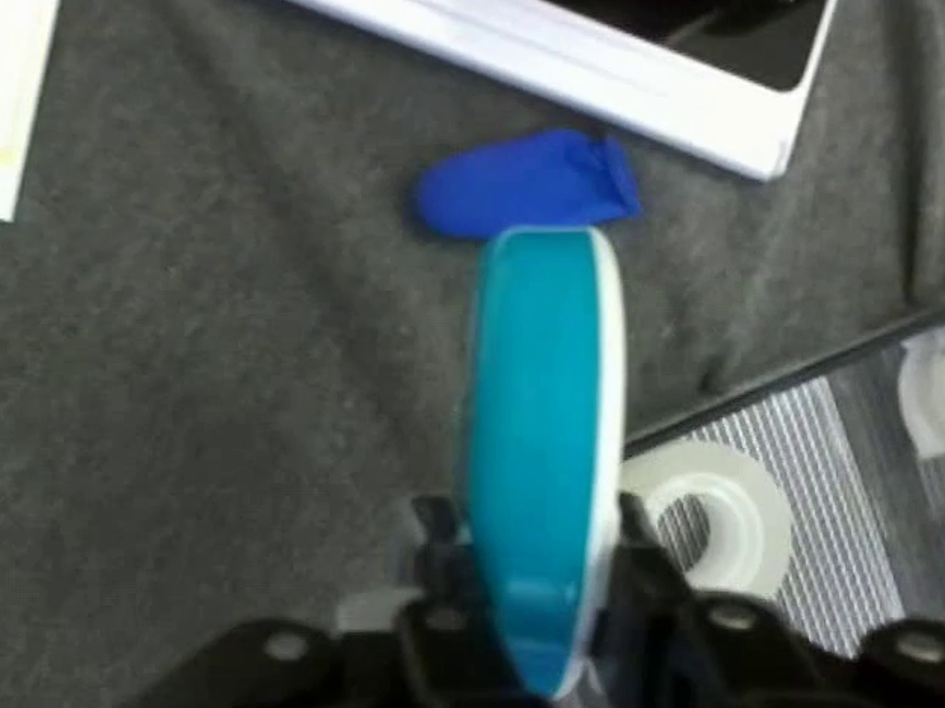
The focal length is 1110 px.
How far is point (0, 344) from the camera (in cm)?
28.9
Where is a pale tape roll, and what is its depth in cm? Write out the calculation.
Position in the image: (696, 468)
Opposite edges: (670, 443), (776, 594)
Span in the image = √((776 − 670)² + (594 − 443)²) = 184 px
True span ≈ 5.6 cm
Depth = focal length × true span / span in the image = 1110 × 5.6 / 184 = 33.8 cm
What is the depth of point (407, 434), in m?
0.311
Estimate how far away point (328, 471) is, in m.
0.307
